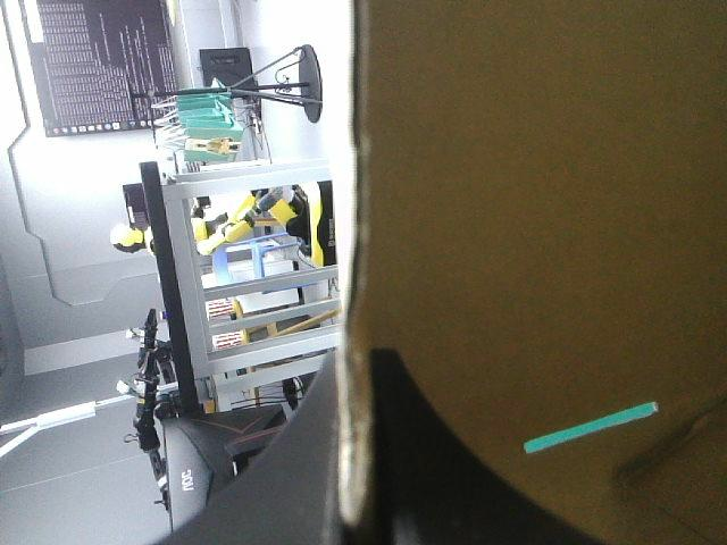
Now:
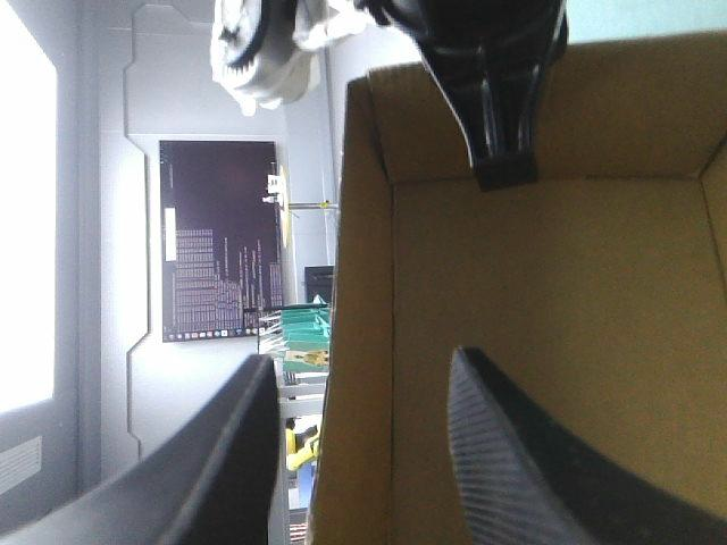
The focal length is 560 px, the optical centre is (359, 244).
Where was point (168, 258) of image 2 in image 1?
[35, 39]
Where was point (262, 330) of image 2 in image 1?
[158, 119]
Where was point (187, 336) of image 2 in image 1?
[74, 130]
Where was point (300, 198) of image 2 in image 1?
out of view
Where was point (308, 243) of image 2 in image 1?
[200, 21]
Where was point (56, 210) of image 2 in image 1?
out of view
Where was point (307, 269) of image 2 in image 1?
[202, 52]
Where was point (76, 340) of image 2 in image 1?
out of view
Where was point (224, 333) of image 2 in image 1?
[116, 126]
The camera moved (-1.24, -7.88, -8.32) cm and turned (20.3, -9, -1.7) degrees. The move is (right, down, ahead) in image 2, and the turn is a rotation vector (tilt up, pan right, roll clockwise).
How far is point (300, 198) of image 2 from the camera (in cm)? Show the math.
Same point in image 1: out of view, so can't triangulate
Depth ≈ 421.6 cm
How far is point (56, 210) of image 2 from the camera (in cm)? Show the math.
Same point in image 1: out of view, so can't triangulate
Depth ≈ 336.8 cm
